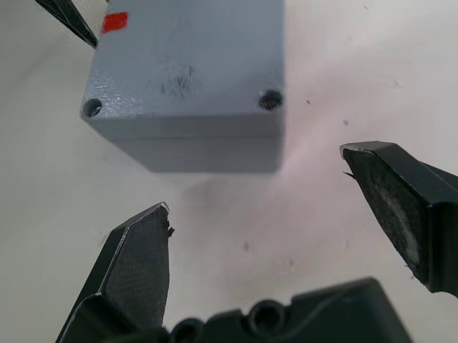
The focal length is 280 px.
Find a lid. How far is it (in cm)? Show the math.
Position in the image: (188, 61)
Edges: (86, 86), (285, 86)
Size in pixels = 285 − 86 = 199 px
True size ≈ 6.7 cm
Distance from the camera = focal length × true size / size in pixels = 280 × 6.7 / 199 = 9.4 cm
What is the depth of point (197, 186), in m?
0.135
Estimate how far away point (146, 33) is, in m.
0.100
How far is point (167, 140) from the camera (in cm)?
10.7
